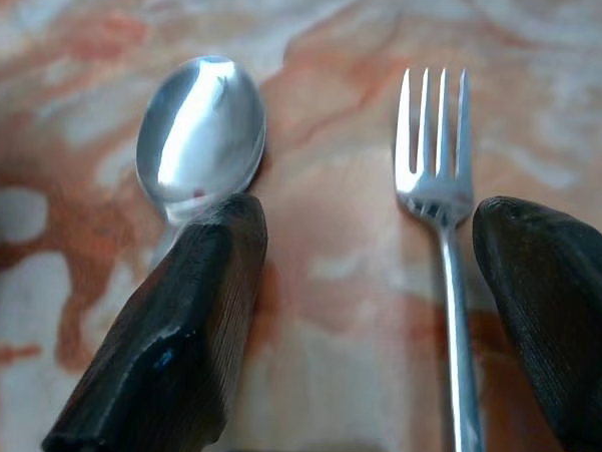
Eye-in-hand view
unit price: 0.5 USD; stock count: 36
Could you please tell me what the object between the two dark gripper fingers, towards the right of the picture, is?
A metal fork
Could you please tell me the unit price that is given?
0.5 USD
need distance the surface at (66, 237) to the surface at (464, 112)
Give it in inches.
5.0 in
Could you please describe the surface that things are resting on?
It is a surface with a marbled pattern in orange-brown, white and grey tones.
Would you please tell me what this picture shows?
The picture shows a shiny metal spoon on the left and a metal fork on the right, lying on a marbled surface, with two dark gripper fingers in the foreground.
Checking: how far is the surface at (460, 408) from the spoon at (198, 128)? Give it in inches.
4.0 in
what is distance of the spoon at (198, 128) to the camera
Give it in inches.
4.9 in
